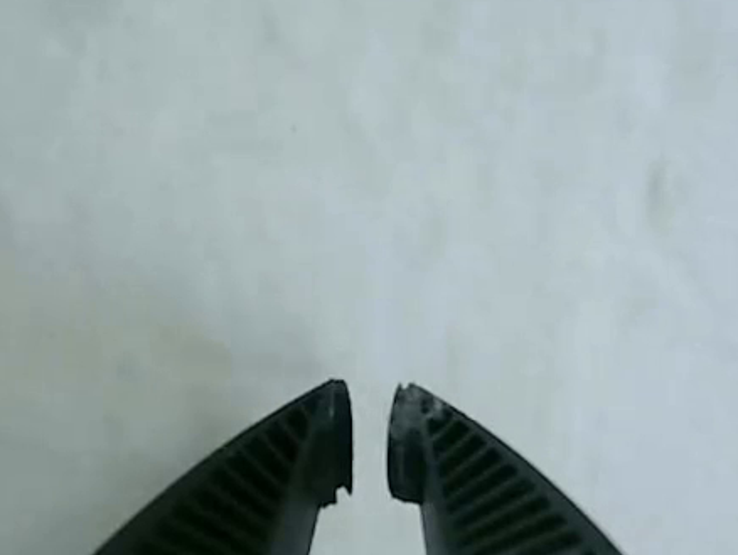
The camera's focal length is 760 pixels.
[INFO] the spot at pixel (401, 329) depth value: 18.5 cm
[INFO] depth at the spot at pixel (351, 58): 18.6 cm
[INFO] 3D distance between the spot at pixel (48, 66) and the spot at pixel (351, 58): 6.7 cm
